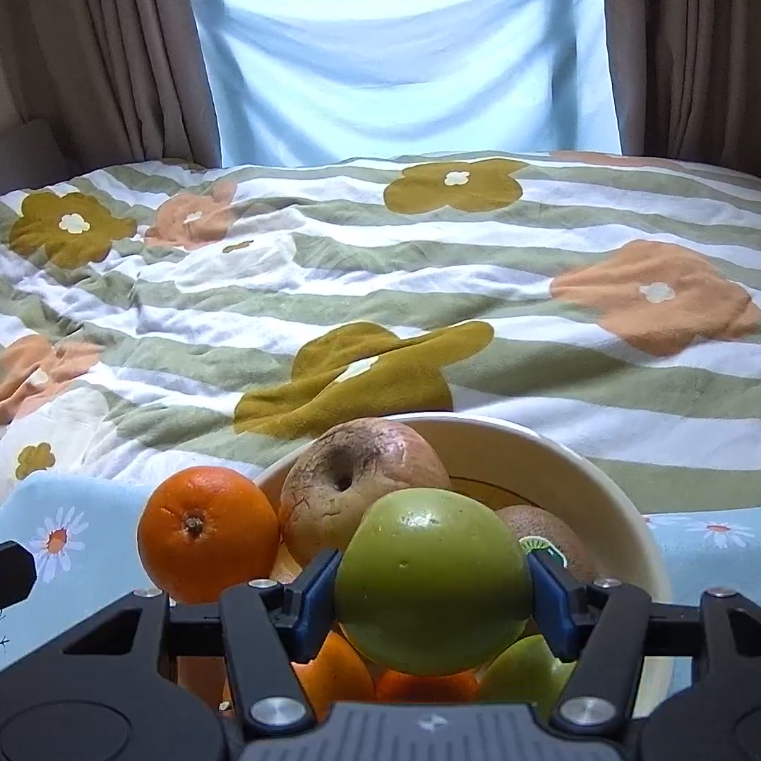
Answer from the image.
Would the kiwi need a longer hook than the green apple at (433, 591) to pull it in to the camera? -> Yes.
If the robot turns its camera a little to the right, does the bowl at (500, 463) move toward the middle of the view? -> Yes.
